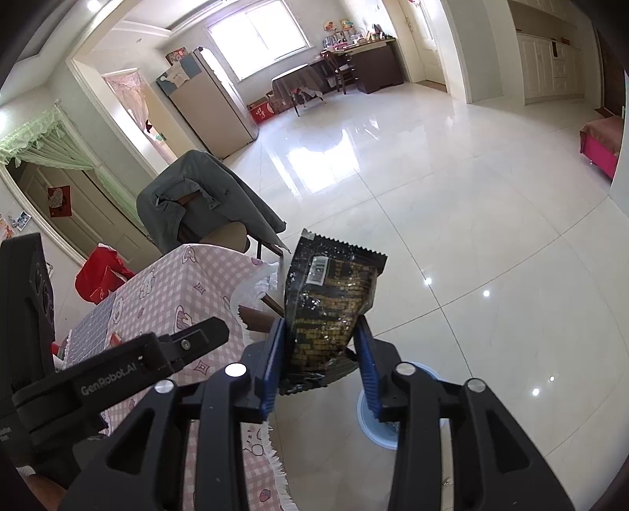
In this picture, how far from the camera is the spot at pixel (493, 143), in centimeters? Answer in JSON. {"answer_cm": 124.8}
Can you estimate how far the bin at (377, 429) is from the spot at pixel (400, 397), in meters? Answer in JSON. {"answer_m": 0.684}
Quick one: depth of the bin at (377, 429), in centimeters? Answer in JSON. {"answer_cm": 56.7}
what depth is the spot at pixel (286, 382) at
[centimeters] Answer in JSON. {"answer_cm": 10.3}
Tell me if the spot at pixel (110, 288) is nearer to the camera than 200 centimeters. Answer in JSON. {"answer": true}
